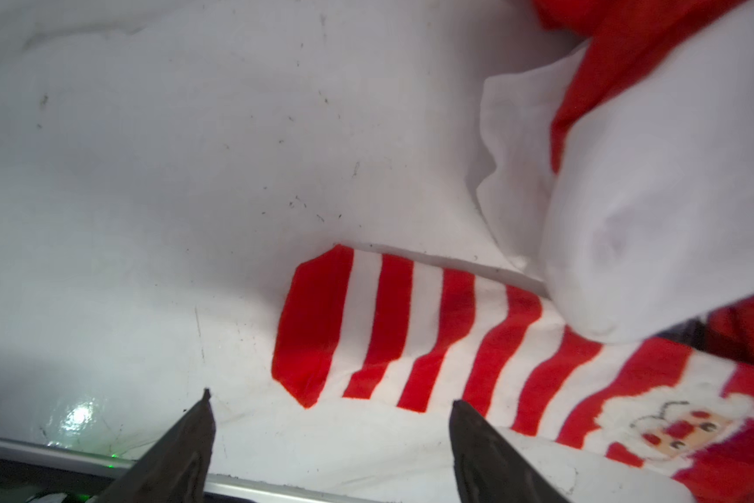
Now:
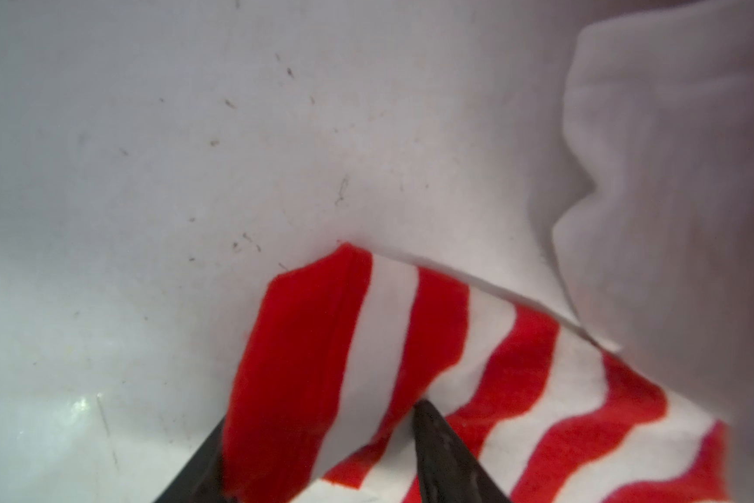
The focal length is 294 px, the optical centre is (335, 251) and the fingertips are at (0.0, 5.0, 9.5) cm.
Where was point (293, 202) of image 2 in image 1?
[326, 177]
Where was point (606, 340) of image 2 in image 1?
[515, 257]
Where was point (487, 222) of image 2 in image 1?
[442, 188]
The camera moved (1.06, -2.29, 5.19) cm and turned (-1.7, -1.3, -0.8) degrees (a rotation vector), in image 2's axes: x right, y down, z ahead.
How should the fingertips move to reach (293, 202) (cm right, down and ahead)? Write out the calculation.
In image 1: (326, 177)
Lens distortion: small
With the camera's turn undone = (326, 177) rotated by (1.7, 1.3, 0.8) degrees = (334, 168)
Disparity in x = 334 - 293 = 41 px
Pixels from centre = 334 - 335 = -1 px
Depth = (focal length × move right - pixels from centre × move ahead) / disparity = (294 × 1.06 - (-1) × 5.19) / 41 = (311.64 - (-5.19)) / 41 = 316.83 / 41 = 7.7 cm
Right of the camera = (x - centre x) × depth / focal length = (293 - 335) × 7.7 / 294 = -1.1 cm
Down from the camera = (y - centre y) × depth / focal length = (202 - 251) × 7.7 / 294 = -1.3 cm
Offset = (right, down, depth) - fingertips = (-1.1, -1.3, 7.7) - (0.0, 5.0, 9.5) = (-1.1, -6.3, -1.8) cm
Between the fingers? no
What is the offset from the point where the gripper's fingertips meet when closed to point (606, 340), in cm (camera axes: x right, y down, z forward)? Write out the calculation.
In image 1: (515, 257)
Lens distortion: small
With the camera's turn undone = (515, 257) rotated by (1.7, 1.3, 0.8) degrees = (524, 251)
Disparity in y = 251 - 340 = -89 px
Pixels from centre = 251 - 251 = 0 px
Depth = (focal length × move down - pixels from centre × move ahead) / disparity = (294 × (-2.29) - 0 × 5.19) / (-89) = (-673.26 - 0) / (-89) = -673.26 / (-89) = 7.6 cm
Right of the camera ≈ 7.0 cm
Down from the camera ≈ 2.1 cm
Offset = (right, down, depth) - fingertips = (7.0, 2.1, 7.6) - (0.0, 5.0, 9.5) = (7.0, -2.9, -1.9) cm
Between the fingers? no
